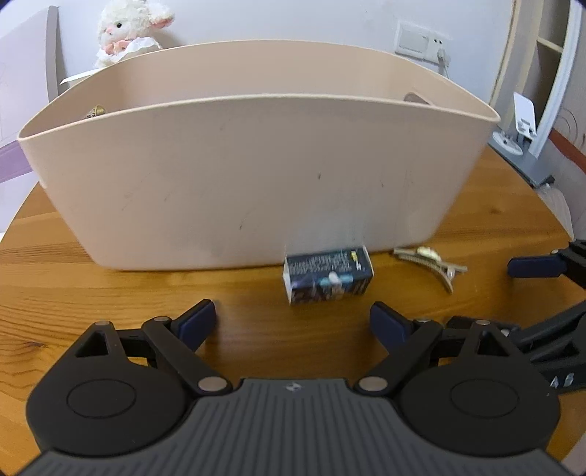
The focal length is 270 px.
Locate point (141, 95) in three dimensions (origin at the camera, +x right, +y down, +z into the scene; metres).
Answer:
(-0.159, -0.151, 0.225)

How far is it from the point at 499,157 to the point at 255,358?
1.600 feet

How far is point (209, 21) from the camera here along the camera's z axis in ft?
1.338

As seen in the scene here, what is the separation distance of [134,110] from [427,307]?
0.648 ft

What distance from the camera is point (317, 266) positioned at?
6.22 inches

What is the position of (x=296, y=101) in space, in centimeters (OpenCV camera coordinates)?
(0.1, -4.9, 8.8)

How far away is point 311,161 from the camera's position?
11.2 centimetres

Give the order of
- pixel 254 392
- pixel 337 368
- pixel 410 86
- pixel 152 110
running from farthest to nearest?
pixel 410 86 > pixel 337 368 > pixel 152 110 > pixel 254 392

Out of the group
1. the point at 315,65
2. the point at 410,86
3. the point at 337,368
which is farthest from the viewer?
the point at 315,65

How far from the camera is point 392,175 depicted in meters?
0.126

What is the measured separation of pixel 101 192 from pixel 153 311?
0.084 meters

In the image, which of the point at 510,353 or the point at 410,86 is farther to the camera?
the point at 410,86

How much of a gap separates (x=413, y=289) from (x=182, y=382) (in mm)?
162

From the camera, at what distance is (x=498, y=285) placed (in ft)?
0.594

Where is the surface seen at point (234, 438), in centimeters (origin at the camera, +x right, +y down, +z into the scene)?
(-1.1, 3.9, 4.2)

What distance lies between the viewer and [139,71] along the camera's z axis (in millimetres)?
207

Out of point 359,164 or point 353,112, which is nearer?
point 353,112

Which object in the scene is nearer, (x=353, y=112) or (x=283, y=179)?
(x=353, y=112)

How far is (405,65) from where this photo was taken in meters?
0.213

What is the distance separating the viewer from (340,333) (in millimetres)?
154

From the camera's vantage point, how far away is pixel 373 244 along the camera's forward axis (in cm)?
17.3

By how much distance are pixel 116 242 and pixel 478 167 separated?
1.400 ft

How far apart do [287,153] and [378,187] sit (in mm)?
52
